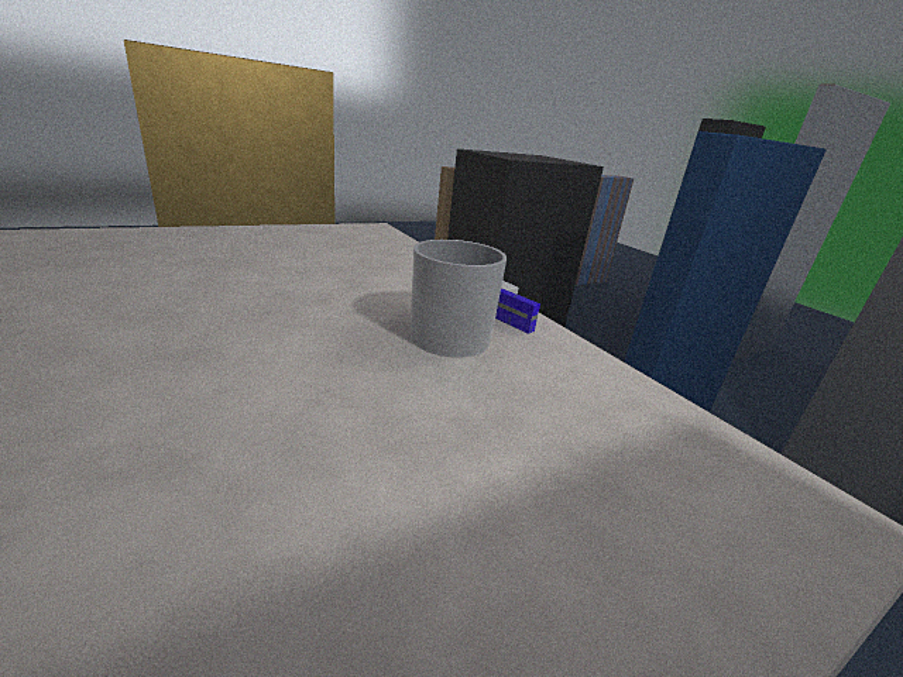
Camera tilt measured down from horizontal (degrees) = 26
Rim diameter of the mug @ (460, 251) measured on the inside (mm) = 90
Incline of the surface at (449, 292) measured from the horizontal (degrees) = 88
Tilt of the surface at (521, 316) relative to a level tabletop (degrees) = 90
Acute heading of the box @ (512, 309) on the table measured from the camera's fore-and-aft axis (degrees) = 47
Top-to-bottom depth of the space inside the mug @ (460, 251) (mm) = 99
